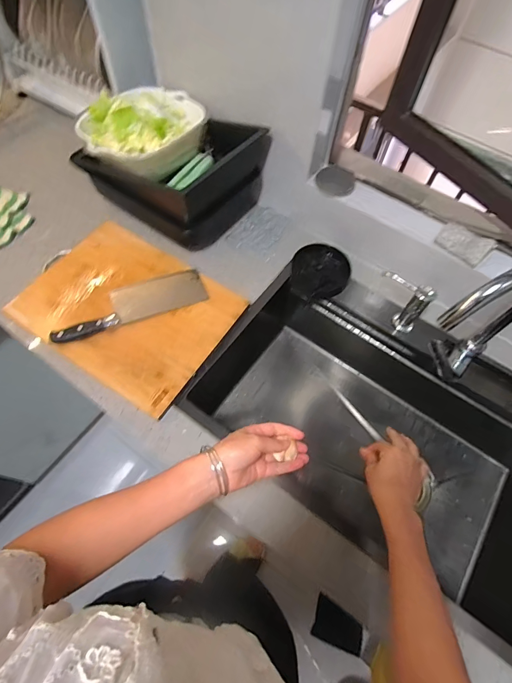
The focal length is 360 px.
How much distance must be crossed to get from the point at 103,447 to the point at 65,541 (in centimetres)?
102.6

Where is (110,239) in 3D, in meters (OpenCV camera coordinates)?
(-0.302, -0.213, 0.757)

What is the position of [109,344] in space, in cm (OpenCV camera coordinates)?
(-26.8, 0.5, 66.2)

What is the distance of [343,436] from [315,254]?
0.420 metres

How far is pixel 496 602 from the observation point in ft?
2.024

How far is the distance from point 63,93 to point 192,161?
48.3 cm

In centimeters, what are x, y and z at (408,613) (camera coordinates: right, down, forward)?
(16.2, 28.8, 38.5)

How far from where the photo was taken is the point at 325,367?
912mm

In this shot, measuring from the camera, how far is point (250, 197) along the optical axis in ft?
2.722

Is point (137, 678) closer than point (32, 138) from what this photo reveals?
Yes

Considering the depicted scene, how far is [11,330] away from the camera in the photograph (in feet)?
2.535

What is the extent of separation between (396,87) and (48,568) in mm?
998

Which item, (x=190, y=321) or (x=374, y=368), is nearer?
(x=190, y=321)

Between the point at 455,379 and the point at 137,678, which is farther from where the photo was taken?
the point at 455,379

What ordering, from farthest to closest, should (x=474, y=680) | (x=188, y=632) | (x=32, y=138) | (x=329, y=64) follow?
(x=32, y=138) > (x=329, y=64) > (x=474, y=680) > (x=188, y=632)

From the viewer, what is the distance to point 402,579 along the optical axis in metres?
0.407

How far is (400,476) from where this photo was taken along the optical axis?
0.485 m

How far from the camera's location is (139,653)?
232 millimetres

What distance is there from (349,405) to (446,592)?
0.396 m

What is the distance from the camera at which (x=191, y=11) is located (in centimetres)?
65.3

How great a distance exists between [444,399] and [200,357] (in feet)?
2.597

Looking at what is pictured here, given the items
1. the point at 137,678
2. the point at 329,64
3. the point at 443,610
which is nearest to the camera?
the point at 137,678

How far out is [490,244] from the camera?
66.1 cm
